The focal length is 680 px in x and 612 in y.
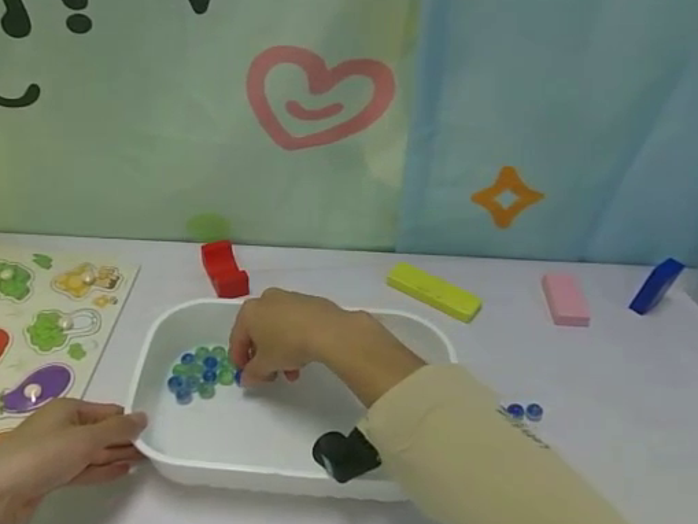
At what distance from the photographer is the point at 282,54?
0.525 meters

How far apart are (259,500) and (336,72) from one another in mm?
369

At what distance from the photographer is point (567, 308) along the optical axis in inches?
26.24

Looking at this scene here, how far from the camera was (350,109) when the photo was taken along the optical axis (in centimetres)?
57.1

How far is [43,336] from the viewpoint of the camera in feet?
1.891

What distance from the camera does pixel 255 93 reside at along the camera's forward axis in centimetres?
55.1

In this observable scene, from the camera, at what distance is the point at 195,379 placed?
1.837 ft

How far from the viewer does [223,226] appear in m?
0.688

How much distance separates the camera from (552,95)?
0.557m

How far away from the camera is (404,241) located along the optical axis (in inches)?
27.66

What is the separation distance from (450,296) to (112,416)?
1.112ft

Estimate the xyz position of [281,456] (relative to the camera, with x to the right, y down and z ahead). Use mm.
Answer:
(-51, 163, 511)

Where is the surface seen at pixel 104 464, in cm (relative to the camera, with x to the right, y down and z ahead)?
(-17.8, 16.4, 48.0)

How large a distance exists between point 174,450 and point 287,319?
0.498ft

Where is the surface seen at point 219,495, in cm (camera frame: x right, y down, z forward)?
(-9.5, 19.1, 49.6)

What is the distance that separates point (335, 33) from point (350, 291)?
0.865ft
